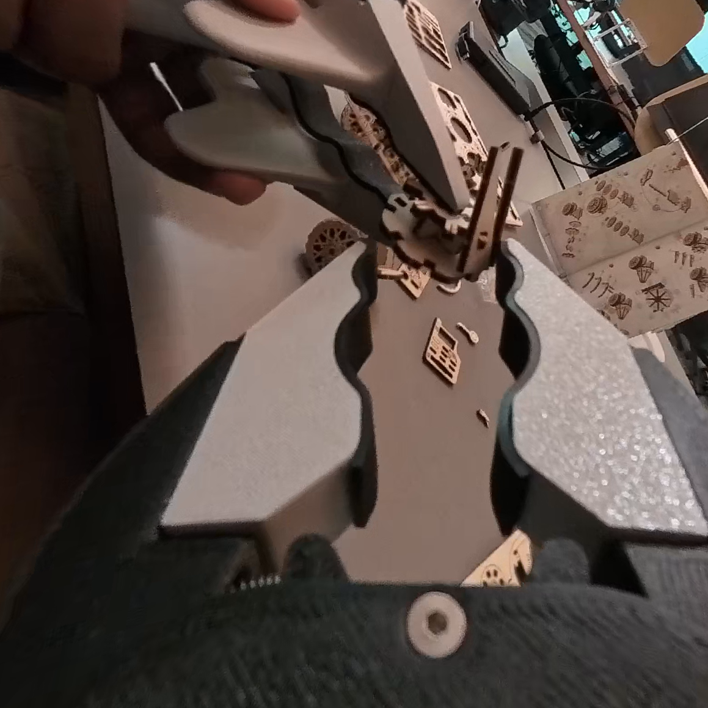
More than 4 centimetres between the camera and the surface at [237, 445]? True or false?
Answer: true
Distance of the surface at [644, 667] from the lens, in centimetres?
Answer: About 4.8 centimetres from the camera.
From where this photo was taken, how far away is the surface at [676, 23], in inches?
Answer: The depth is 58.0 inches.
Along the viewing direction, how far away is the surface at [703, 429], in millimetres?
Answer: 70 millimetres.
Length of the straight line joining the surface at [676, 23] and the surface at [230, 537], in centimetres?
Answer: Around 221.7 centimetres, point to point.
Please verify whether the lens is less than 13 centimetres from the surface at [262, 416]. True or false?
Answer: true
